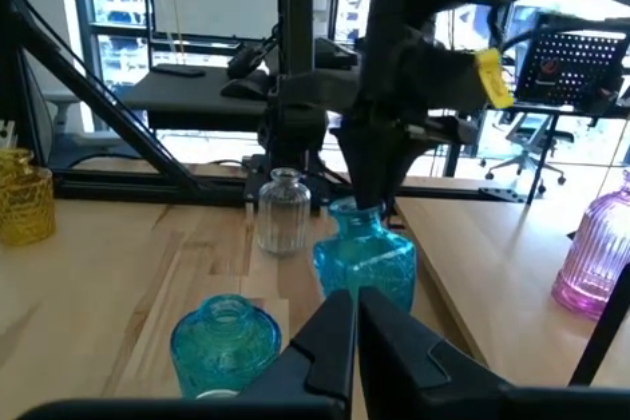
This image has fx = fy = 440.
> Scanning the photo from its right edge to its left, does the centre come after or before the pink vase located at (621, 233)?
after
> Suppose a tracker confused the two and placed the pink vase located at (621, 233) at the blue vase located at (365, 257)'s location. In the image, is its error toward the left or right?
left
